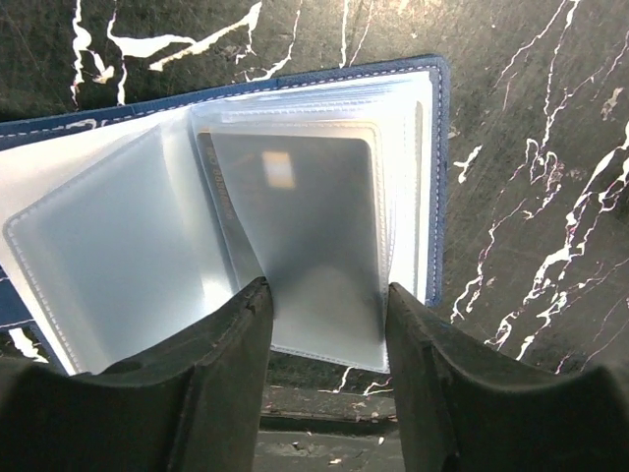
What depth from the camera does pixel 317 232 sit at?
0.406ft

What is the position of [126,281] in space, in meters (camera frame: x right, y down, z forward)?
(-0.058, 0.014, 0.134)

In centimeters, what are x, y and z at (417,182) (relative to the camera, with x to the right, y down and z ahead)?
(3.8, -2.0, 15.4)

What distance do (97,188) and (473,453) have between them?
4.44 inches

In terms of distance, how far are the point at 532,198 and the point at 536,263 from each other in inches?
1.54

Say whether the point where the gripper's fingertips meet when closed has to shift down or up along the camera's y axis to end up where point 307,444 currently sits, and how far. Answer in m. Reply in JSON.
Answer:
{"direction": "down", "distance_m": 0.101}

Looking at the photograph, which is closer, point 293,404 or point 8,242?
point 8,242

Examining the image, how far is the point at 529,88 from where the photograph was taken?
0.15 m

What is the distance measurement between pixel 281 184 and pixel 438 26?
0.08m

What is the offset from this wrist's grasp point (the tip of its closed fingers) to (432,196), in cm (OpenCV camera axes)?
(4.3, -3.5, 1.7)

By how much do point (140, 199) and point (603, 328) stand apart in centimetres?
26.2

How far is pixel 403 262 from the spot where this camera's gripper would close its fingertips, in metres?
0.03

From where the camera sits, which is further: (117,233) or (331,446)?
(331,446)

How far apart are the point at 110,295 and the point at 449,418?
10.7cm

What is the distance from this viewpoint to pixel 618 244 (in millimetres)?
209

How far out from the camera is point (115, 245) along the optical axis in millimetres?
128

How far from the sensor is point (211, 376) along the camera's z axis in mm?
78

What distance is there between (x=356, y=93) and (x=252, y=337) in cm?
7.8

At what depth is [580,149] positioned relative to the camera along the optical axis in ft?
0.57

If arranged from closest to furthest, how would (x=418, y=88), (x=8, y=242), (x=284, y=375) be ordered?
(x=8, y=242)
(x=418, y=88)
(x=284, y=375)

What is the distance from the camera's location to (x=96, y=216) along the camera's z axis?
0.12 metres

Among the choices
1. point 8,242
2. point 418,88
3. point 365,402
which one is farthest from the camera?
point 365,402

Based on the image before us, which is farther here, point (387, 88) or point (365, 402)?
point (365, 402)

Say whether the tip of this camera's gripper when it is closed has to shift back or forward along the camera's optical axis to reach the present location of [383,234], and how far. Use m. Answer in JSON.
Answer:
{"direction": "back", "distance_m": 0.030}

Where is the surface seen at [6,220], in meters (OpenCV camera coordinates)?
(-0.083, -0.004, 0.117)

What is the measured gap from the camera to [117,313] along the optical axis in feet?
0.44

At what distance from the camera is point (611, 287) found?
0.23 meters
